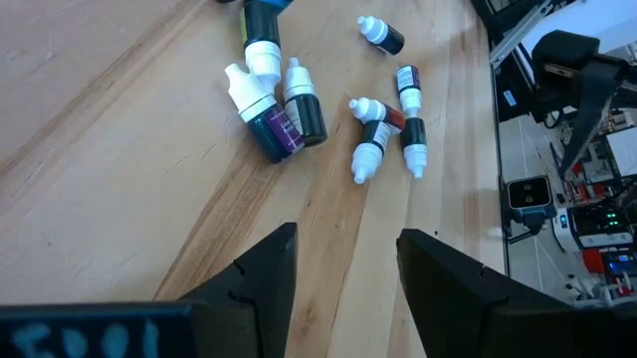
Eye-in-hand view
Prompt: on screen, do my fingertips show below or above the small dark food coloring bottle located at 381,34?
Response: Below.

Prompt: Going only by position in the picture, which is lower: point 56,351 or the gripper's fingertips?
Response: Point 56,351.

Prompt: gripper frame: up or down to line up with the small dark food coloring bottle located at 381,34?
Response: up

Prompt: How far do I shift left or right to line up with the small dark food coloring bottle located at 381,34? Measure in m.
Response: right: 0.03

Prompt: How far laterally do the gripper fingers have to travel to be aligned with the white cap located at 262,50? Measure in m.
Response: left: 0.03

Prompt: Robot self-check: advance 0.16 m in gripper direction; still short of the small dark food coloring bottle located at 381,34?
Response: No.

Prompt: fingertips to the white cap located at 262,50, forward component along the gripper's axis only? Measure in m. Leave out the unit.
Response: 0.04

